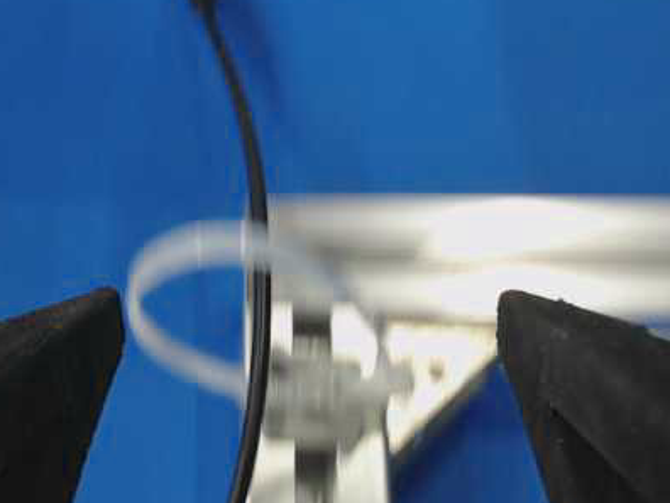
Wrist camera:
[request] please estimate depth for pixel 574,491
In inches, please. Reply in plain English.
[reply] Roughly 5.1 inches from the viewpoint.
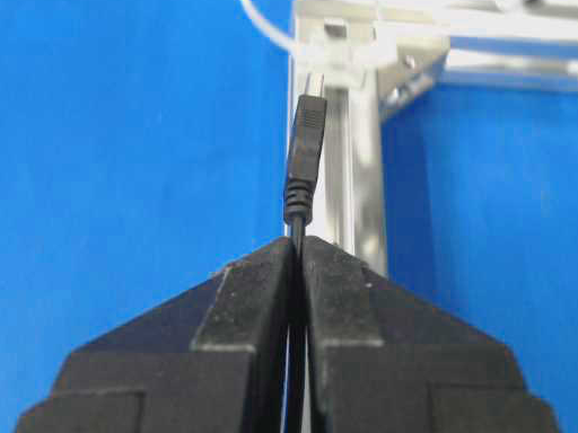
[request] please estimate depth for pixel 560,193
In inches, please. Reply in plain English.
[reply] Roughly 10.6 inches from the viewpoint.
